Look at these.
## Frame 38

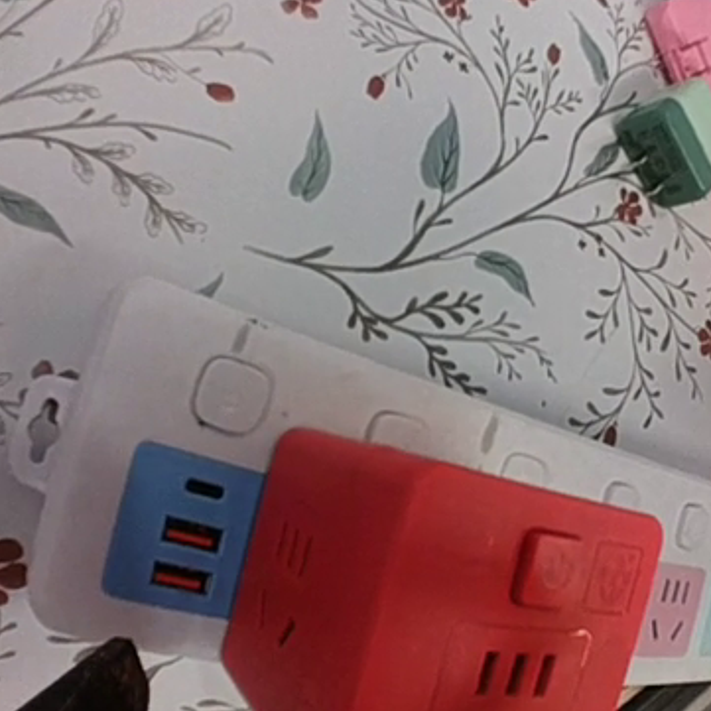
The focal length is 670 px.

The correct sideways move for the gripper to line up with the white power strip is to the left.
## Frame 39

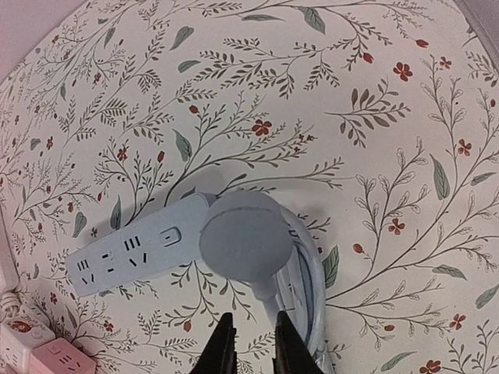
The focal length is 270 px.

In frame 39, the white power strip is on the left.
